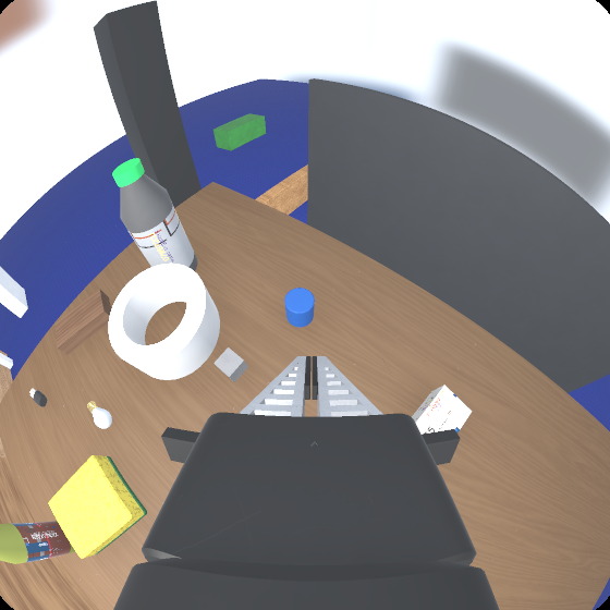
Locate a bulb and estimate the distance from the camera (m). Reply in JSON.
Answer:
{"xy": [100, 415], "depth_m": 0.196}

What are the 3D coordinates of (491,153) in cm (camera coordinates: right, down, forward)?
(33.6, -27.4, 33.2)

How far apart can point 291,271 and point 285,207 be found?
136.6 cm

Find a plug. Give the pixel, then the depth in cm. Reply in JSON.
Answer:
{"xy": [38, 398], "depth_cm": 19.8}

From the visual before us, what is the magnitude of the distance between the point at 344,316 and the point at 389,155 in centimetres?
41.4

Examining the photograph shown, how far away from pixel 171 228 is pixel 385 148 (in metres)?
0.463

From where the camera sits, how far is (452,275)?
601 millimetres

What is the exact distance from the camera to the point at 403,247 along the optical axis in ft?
2.137

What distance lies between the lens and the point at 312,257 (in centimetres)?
32.1

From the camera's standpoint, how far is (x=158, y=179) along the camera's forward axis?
123.5 centimetres

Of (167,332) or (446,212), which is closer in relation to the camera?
(167,332)

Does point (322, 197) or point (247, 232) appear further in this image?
point (322, 197)

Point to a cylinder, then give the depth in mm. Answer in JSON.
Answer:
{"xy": [300, 306], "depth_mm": 248}

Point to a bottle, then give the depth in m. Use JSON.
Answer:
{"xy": [151, 218], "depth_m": 0.215}

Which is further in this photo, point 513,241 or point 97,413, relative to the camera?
point 513,241

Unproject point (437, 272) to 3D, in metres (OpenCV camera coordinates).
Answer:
(0.351, -0.085, 0.632)

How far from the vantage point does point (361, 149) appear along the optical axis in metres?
0.512

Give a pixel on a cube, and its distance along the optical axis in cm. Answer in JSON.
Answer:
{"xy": [231, 364], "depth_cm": 23.0}

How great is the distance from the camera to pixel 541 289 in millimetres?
428

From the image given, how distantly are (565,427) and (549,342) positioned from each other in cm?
43.9

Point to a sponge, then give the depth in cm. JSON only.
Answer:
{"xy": [100, 501], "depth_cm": 14.2}

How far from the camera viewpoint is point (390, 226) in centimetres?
62.8

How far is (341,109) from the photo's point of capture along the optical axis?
1.498 ft
